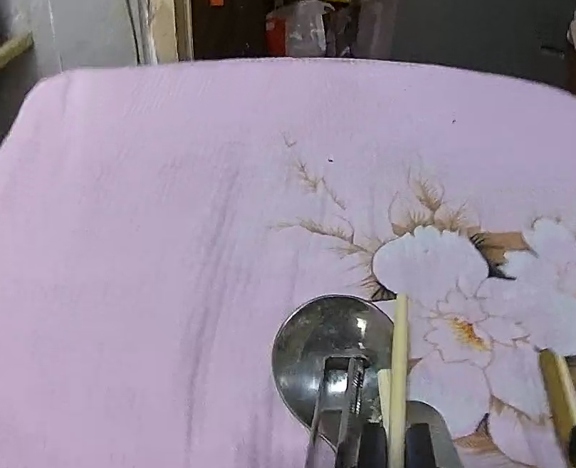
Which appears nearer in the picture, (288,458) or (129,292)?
(288,458)

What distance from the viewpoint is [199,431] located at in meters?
0.131

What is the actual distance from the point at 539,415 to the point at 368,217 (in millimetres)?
115

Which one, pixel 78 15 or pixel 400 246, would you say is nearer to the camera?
pixel 400 246

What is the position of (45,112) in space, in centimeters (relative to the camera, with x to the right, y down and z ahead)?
(-18.6, -9.9, 28.6)

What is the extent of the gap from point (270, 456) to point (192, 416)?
30mm

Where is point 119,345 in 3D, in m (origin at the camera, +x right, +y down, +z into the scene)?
(-0.066, 0.038, 0.156)

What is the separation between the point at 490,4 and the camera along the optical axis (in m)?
0.799

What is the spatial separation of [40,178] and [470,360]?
250mm

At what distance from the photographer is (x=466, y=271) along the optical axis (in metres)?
0.175

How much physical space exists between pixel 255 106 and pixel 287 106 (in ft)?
0.065

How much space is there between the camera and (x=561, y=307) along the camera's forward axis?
15.9 cm

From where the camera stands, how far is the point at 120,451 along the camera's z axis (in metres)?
0.126

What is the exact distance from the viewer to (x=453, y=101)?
27.9cm

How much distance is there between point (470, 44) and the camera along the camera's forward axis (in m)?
0.872

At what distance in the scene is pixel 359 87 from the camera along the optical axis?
0.288 metres

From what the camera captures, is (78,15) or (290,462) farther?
(78,15)
